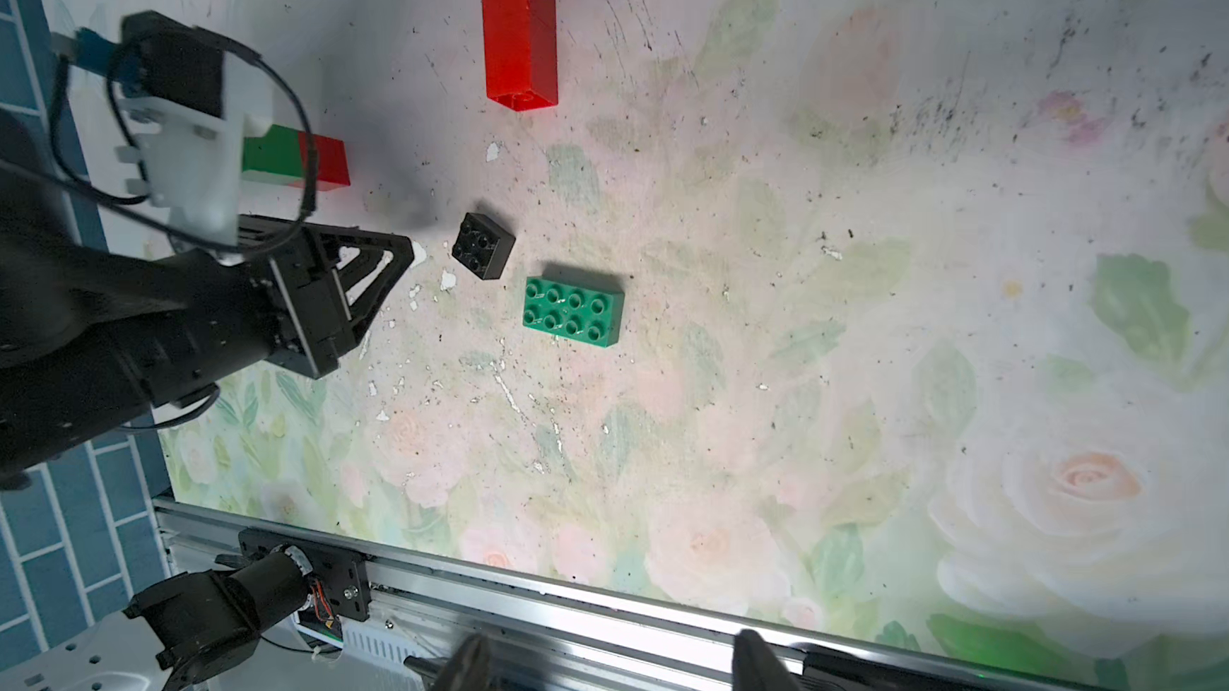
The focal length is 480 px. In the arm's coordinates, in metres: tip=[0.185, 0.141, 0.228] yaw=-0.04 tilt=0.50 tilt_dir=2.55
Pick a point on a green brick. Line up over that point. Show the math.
Green brick: pixel (562, 309)
Going straight down, the gripper lands at: (757, 396)
Error right in the image ≈ -0.123 m
Error up in the image ≈ 0.045 m
Image right, in the arm's axes = (cos(yaw), sin(yaw)) = (cos(-0.04), sin(-0.04)) = (0.999, -0.040)
Image up, in the arm's axes = (-sin(yaw), cos(yaw)) = (0.040, 0.999)
Move = error right · image right + error up · image up = -0.123 · (0.999, -0.040) + 0.045 · (0.040, 0.999) = (-0.121, 0.050) m
Target = tip + move = (0.185, 0.141) + (-0.121, 0.050) = (0.064, 0.191) m
Length of the move = √((-0.121)² + 0.050²) = 0.131 m
Lined up before the move (within 0.02 m)? 0.131 ≥ 0.02, so no
